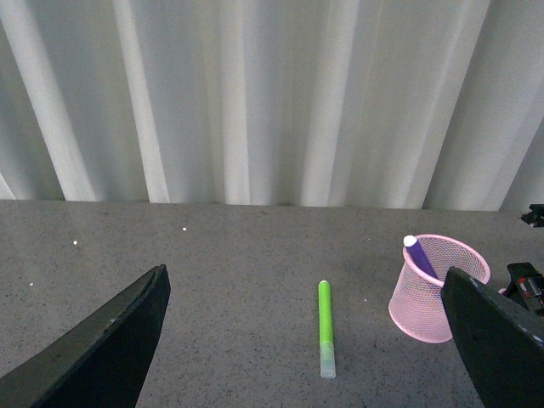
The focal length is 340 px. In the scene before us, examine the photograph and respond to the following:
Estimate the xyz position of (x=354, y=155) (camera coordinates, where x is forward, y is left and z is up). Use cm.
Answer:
(61.3, -14.8, 9.7)

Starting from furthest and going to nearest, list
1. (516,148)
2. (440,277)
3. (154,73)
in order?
1. (516,148)
2. (154,73)
3. (440,277)

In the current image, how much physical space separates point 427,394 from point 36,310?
0.46 meters

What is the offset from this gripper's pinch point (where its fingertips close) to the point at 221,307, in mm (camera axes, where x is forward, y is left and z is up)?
(334, 74, -105)

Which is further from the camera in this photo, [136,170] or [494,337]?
[136,170]

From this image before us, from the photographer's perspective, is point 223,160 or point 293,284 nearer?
point 293,284

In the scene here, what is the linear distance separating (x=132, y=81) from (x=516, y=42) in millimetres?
581

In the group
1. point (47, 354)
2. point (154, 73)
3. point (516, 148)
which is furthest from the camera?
point (516, 148)

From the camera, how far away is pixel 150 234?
56.0cm

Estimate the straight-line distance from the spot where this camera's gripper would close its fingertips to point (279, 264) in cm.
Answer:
41.2

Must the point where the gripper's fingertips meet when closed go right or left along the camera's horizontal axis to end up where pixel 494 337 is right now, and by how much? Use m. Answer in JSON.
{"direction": "right", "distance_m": 0.043}

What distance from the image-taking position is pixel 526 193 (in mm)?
680

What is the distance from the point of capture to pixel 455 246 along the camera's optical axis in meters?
0.40

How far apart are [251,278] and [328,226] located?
0.19 m

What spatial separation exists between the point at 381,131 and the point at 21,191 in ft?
2.24

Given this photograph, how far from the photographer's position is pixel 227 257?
52.0 cm

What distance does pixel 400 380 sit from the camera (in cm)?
35.9

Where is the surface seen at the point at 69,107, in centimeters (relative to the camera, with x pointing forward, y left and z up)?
(53.7, 32.3, 16.2)

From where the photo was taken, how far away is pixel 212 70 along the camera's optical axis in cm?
55.8

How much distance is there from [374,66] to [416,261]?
1.091 ft

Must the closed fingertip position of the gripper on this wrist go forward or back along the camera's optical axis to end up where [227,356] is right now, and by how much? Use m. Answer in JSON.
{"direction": "forward", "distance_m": 0.274}

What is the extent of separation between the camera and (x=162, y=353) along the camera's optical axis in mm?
377

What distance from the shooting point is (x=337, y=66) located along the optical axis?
1.643 ft

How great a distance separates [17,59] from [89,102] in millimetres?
105

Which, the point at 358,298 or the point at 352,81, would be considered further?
the point at 352,81

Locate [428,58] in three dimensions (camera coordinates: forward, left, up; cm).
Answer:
(51.6, -24.1, 23.1)

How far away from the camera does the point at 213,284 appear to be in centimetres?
47.0
